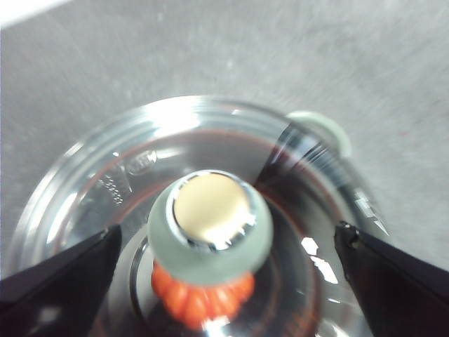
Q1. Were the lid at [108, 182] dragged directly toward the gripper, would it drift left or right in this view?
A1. right

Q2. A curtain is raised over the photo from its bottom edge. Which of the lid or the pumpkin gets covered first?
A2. the pumpkin

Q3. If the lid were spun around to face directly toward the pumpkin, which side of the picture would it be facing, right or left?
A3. right

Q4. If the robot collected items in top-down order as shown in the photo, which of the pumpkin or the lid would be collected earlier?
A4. the lid

